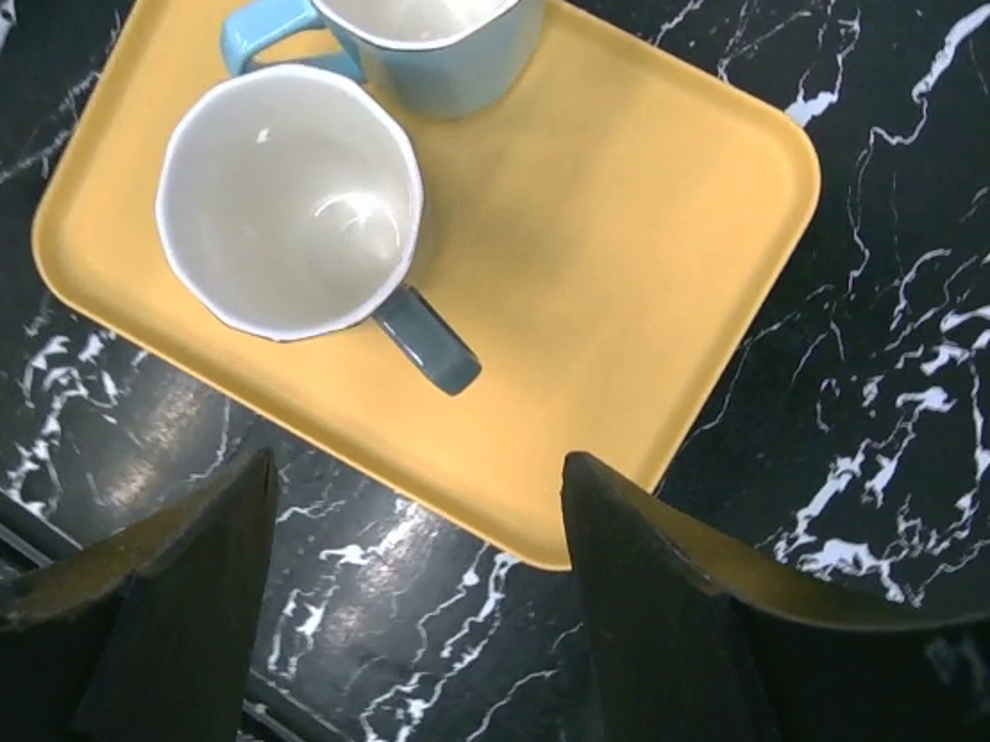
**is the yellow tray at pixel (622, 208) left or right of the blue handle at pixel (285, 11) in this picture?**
right

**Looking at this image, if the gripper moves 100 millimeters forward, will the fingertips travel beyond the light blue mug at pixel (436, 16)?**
no

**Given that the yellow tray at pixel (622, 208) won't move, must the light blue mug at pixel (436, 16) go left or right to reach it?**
right

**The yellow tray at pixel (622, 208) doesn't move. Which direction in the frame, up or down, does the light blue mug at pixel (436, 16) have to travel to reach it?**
down

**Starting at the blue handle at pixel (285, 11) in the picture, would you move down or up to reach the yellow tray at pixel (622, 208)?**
down

